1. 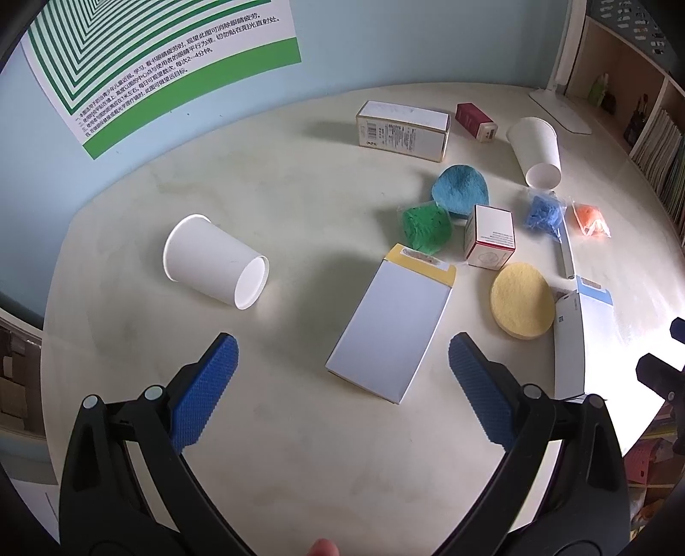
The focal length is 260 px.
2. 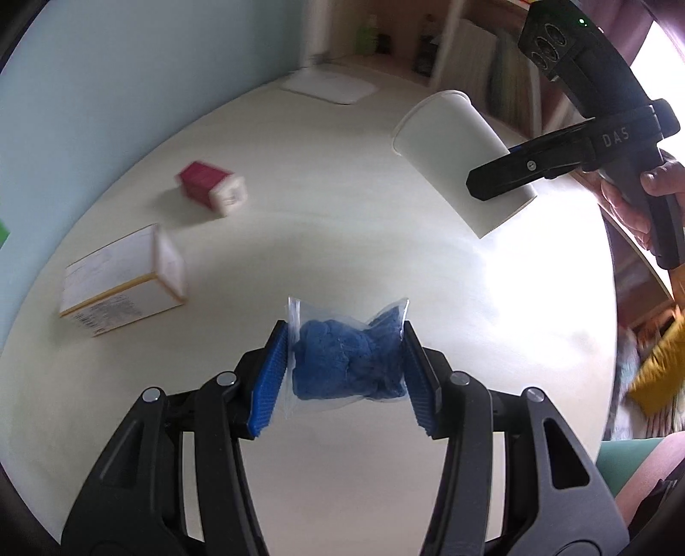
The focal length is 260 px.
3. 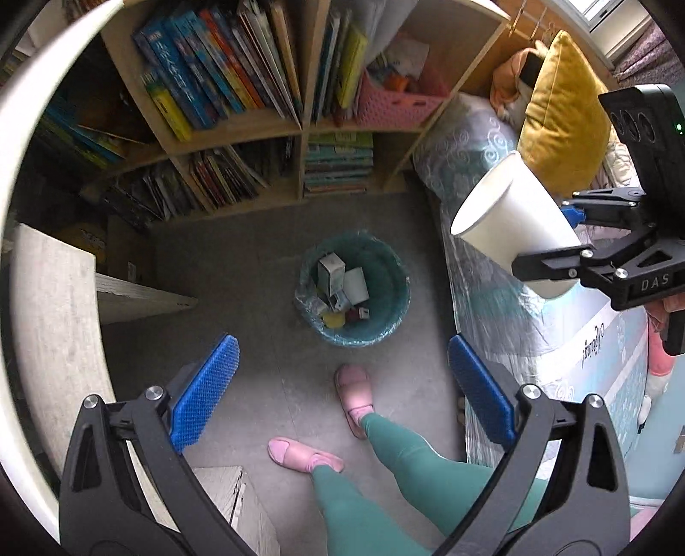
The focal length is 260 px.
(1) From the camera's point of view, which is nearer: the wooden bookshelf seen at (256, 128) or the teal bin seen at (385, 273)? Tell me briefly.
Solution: Pretty sure it's the wooden bookshelf.
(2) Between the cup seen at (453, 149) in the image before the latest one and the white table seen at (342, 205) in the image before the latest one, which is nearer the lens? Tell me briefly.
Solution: The cup is closest.
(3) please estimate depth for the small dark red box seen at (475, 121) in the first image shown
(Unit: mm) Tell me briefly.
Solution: About 294 mm.
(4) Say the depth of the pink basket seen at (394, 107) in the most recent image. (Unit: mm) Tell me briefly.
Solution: It's about 442 mm away.
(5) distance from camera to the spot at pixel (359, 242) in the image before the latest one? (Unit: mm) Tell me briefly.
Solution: 201 mm, roughly.
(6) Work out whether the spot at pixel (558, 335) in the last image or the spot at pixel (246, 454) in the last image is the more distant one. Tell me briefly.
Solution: The spot at pixel (246, 454) in the last image.
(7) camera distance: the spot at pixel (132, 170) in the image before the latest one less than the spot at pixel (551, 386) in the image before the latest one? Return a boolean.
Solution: False
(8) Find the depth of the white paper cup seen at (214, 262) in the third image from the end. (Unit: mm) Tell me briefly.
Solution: Depth: 199 mm.
